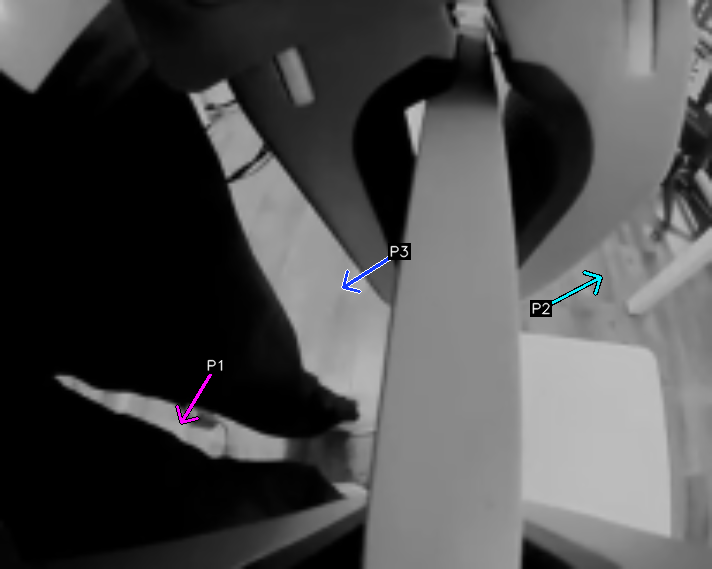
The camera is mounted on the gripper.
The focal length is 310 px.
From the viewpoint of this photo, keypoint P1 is 87.8 cm away.
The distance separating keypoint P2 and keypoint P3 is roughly 92.3 cm.
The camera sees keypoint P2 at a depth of 92.3 cm.
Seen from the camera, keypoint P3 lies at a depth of 102.0 cm.
